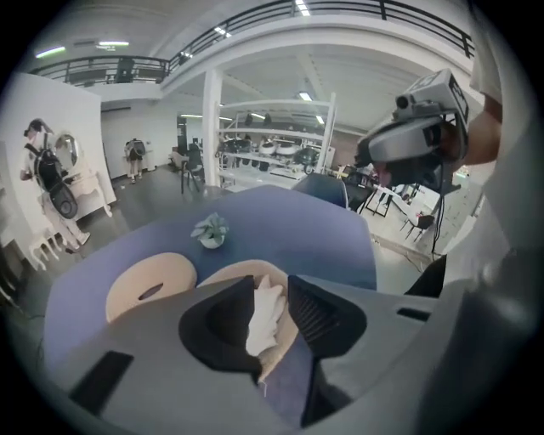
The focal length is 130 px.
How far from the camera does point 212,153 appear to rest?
232.3cm

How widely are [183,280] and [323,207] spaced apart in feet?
2.023

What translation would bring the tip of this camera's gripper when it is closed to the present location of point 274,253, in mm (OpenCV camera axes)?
(4, 50, 226)

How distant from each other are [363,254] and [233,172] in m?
2.707

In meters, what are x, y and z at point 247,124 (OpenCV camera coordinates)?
(-0.474, -1.902, 2.330)

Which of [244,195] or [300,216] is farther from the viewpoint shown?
[244,195]

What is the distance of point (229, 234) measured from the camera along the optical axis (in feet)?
1.269

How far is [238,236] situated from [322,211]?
0.397 meters

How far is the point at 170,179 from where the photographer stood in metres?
2.873

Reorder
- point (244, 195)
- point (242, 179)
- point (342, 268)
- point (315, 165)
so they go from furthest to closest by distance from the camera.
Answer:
point (242, 179), point (315, 165), point (244, 195), point (342, 268)

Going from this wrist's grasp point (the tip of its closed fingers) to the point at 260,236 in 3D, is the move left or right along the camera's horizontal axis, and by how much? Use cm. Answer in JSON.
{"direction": "left", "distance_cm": 3.9}

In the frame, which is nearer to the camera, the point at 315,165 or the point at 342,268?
the point at 342,268

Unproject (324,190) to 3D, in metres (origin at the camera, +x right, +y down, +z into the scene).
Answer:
(0.399, -0.182, 0.900)

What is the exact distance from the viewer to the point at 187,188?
249.0cm

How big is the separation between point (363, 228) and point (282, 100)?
5.936 feet

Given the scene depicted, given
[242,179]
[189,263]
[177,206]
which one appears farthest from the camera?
[242,179]

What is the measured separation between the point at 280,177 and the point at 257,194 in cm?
206.5

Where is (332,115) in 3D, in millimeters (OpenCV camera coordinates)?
(738, -1188, 1198)

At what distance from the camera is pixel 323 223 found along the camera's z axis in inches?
19.02

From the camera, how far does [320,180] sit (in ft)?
3.066

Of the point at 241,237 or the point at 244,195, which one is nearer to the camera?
the point at 241,237

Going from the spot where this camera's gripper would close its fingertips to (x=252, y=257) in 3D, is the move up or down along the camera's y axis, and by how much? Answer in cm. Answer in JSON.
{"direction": "down", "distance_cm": 5.5}

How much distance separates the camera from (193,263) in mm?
274

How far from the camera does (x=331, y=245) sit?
377mm

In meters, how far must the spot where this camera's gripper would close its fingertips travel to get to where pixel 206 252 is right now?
0.272

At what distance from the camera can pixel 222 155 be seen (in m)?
2.249

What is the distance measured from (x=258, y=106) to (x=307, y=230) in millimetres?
2202
